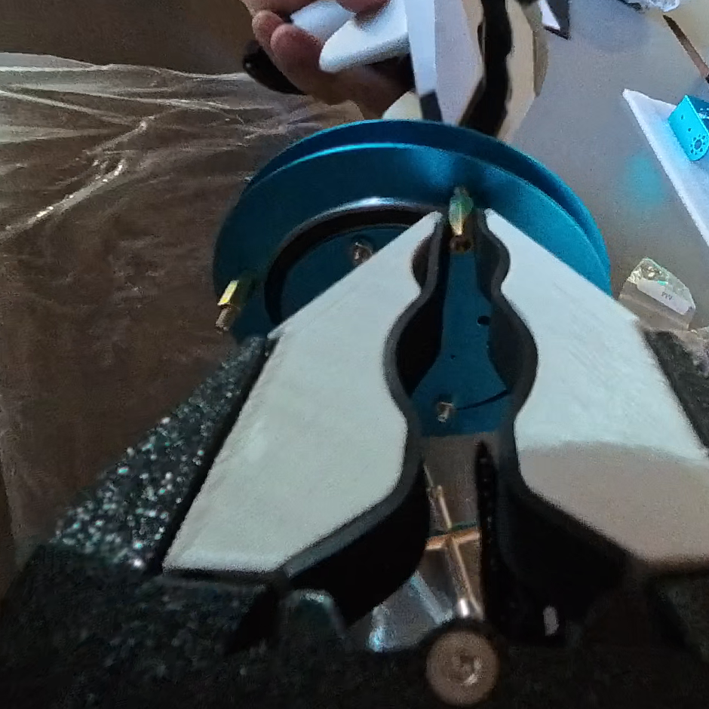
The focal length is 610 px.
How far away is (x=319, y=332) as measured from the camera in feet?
0.325

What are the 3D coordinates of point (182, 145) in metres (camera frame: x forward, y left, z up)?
(0.286, 0.075, 0.097)

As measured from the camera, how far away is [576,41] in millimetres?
503

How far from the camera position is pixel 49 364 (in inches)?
8.51

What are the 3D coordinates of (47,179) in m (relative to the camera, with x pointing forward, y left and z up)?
(0.256, 0.115, 0.071)

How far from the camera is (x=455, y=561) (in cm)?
21.3

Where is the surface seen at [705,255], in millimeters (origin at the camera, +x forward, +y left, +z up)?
(366, -236, 67)

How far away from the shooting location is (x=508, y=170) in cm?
14.7

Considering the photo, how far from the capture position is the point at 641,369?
0.083 metres

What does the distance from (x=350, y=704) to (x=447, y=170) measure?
117mm

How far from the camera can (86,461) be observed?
20.3 centimetres

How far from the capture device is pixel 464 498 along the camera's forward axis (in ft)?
0.742

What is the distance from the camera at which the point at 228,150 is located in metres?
0.292
